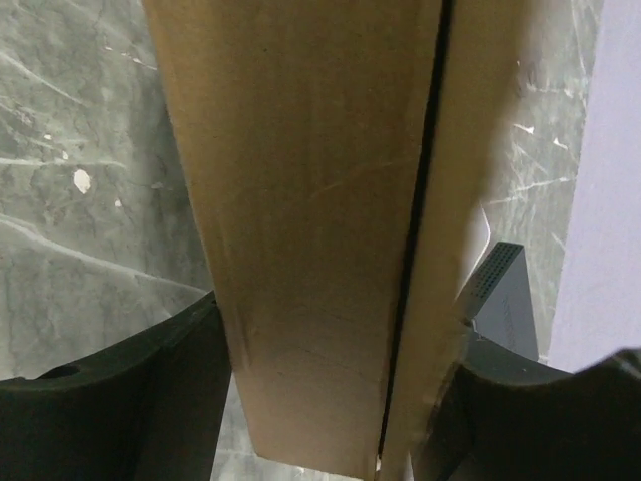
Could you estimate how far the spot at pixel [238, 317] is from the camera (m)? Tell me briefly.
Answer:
Seen from the camera, the spot at pixel [238, 317] lies at a depth of 0.120 metres.
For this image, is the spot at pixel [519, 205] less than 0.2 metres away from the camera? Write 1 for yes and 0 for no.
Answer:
0
